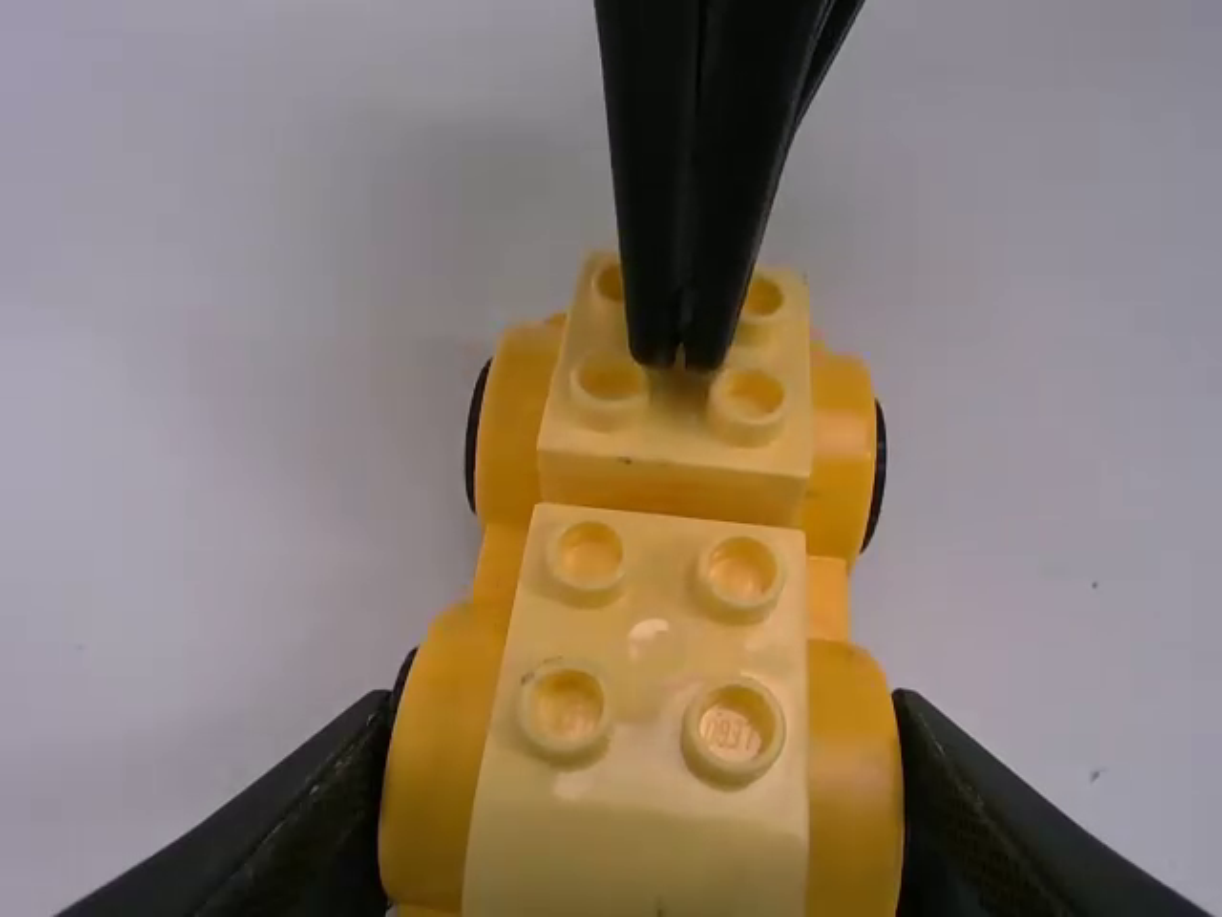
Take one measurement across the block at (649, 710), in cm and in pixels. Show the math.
Actual span ≈ 3.1 cm
Edge pixels: (493, 710), (806, 710)
Apparent span = 806 - 493 = 313 px
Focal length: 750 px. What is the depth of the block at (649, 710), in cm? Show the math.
Distance = focal length × actual span / apparent span = 750 × 3.1 / 313 = 7.4 cm
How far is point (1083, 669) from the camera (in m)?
0.12
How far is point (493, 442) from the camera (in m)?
0.10
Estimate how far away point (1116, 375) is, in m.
0.15
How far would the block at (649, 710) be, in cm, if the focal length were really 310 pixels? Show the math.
Distance = focal length × actual span / apparent span = 310 × 3.1 / 313 = 3.1 cm
